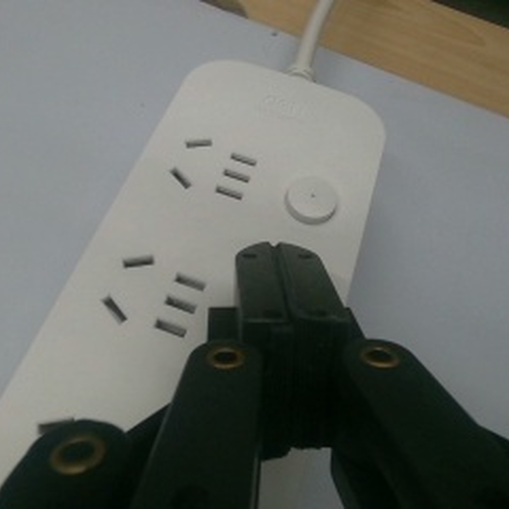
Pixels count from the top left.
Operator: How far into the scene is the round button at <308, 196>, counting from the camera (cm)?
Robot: Roughly 12.5 centimetres.
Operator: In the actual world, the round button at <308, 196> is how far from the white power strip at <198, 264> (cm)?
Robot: Roughly 3.6 centimetres.
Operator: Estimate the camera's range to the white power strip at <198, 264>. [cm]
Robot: Roughly 11.5 centimetres.
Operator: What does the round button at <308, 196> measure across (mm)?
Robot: Roughly 13 millimetres.
